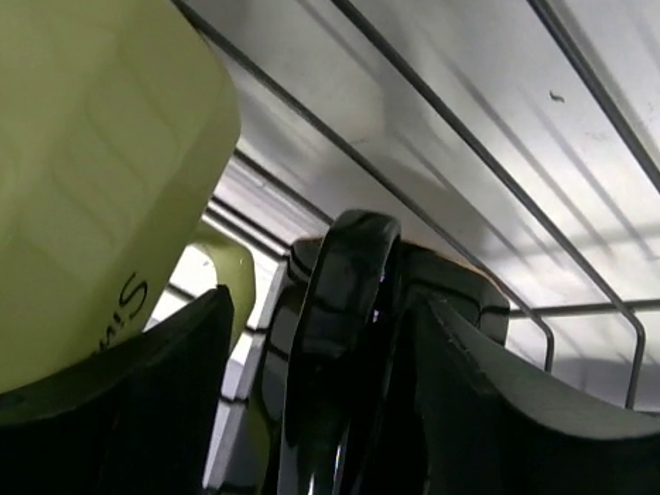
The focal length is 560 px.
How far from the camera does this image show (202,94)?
0.113m

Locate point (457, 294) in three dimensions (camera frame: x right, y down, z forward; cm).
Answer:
(3.6, 1.3, 15.4)

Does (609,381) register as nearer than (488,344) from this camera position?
No

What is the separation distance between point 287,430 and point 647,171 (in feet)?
0.378

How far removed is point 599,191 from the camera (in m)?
0.159

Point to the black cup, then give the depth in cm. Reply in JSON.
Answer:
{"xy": [335, 361], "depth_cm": 12.3}

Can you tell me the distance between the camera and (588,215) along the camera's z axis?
0.170 meters

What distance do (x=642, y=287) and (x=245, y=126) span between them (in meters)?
0.153

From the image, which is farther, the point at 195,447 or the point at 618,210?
the point at 618,210

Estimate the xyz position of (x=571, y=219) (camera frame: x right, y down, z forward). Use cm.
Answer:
(7.8, -0.9, 17.5)

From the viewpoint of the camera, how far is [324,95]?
159 millimetres

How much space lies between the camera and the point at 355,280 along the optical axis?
0.124 meters

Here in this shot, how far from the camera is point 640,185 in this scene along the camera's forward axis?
0.496ft

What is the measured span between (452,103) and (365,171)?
1.89 inches

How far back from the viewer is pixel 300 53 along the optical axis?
0.147 m

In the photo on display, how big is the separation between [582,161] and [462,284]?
1.86 inches

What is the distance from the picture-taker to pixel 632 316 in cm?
21.7

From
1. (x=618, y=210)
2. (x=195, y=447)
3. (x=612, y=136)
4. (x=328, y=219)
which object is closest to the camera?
(x=195, y=447)
